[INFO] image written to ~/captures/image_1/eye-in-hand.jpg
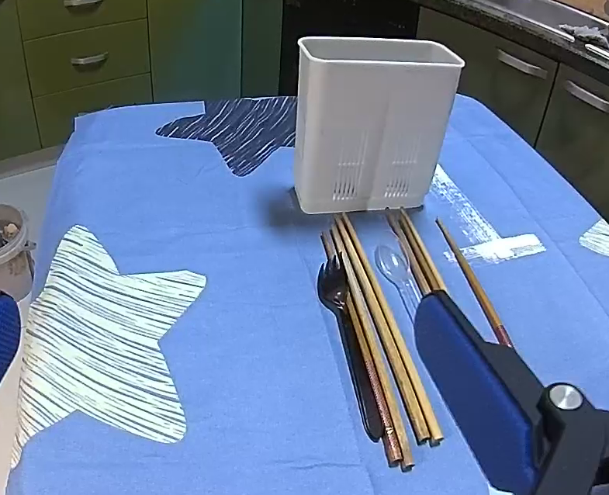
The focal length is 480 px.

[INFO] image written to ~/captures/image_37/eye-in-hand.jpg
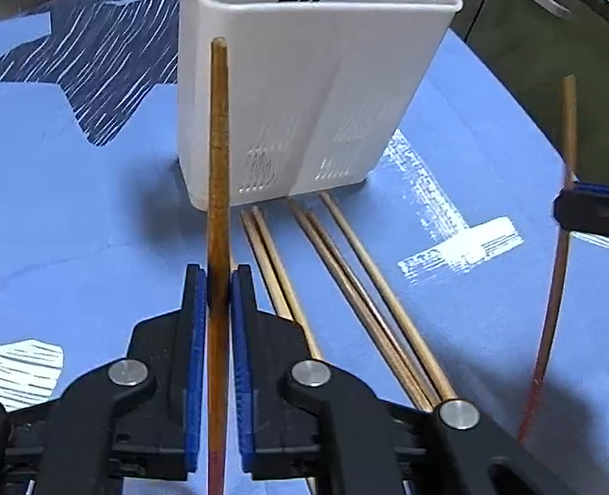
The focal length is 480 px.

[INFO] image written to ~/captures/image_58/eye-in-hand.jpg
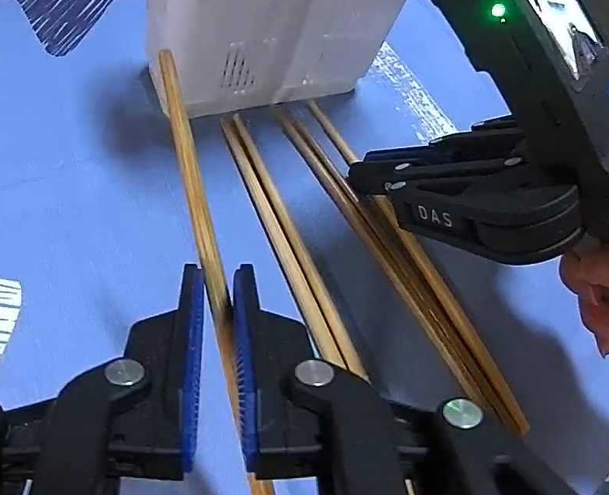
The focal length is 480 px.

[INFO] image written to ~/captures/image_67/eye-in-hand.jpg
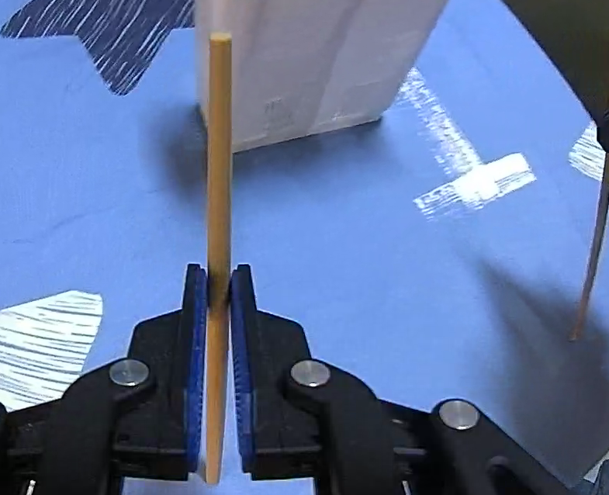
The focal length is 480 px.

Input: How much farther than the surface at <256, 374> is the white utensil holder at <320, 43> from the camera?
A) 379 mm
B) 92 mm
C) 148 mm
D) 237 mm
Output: C) 148 mm
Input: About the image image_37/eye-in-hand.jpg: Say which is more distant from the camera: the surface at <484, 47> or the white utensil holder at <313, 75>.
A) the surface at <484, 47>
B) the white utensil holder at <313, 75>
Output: A) the surface at <484, 47>
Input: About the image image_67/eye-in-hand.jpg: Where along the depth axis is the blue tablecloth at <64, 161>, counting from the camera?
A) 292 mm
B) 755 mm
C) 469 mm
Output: A) 292 mm
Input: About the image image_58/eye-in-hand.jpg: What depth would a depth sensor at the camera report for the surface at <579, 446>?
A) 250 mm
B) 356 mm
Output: A) 250 mm
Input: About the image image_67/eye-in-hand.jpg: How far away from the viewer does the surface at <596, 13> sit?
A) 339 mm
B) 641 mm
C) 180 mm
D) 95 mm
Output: B) 641 mm
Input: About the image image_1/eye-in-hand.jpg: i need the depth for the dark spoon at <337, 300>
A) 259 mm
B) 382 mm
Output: B) 382 mm
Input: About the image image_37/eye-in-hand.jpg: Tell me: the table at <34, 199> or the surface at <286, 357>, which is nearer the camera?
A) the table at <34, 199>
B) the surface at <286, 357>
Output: B) the surface at <286, 357>
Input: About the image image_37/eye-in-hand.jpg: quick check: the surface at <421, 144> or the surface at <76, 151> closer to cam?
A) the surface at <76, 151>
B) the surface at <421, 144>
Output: A) the surface at <76, 151>
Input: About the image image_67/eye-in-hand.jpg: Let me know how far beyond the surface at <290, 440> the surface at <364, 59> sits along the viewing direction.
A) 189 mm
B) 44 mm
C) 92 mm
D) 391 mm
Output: A) 189 mm
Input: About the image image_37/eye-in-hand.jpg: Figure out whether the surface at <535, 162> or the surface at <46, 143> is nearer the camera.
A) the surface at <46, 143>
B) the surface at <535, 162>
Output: A) the surface at <46, 143>
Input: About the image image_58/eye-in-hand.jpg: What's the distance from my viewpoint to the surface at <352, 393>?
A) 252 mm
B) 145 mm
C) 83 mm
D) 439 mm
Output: C) 83 mm
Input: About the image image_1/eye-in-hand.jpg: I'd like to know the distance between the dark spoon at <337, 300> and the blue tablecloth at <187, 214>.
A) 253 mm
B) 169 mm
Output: B) 169 mm
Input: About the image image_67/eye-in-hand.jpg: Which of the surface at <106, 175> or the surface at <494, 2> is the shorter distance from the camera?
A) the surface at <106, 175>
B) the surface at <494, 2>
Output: A) the surface at <106, 175>
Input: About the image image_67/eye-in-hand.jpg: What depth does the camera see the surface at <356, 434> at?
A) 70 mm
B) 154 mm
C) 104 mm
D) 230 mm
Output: A) 70 mm
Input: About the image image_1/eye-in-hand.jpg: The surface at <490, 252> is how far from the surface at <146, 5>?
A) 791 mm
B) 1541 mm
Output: B) 1541 mm
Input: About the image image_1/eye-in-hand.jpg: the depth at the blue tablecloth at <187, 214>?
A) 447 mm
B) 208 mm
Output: A) 447 mm
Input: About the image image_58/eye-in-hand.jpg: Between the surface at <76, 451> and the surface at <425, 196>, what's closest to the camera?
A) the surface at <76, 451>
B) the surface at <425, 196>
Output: A) the surface at <76, 451>
